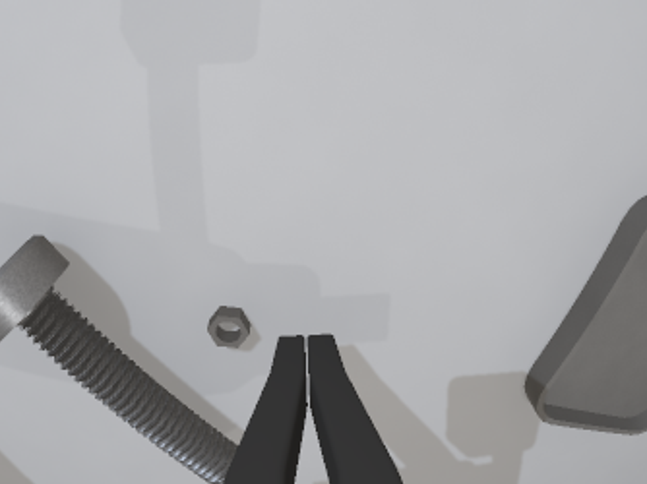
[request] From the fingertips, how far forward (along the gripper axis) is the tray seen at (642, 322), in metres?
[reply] About 0.019 m along the axis.
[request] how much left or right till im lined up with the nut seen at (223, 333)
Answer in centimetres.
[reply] My estimate is 2.9 cm to the left.
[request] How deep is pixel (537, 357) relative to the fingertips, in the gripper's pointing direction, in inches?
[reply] Around 0.8 in forward.
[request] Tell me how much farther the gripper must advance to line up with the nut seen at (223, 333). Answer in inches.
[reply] The nut seen at (223, 333): 0.6 in.
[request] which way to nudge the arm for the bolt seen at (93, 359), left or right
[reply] Left for the bolt seen at (93, 359).
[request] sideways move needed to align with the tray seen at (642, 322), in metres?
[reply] Roughly 0.152 m to the right for the tray seen at (642, 322).
